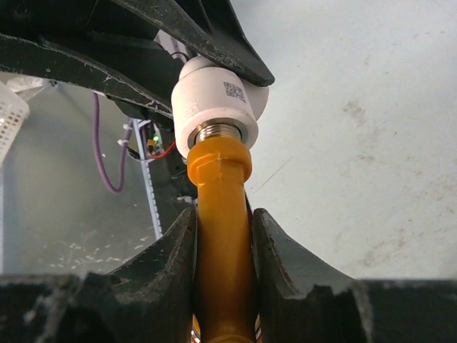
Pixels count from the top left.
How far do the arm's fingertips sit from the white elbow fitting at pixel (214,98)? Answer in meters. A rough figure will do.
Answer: Around 0.05 m
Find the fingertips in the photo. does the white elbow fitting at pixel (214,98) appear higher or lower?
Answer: Higher
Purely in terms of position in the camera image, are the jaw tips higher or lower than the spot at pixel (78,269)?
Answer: Higher
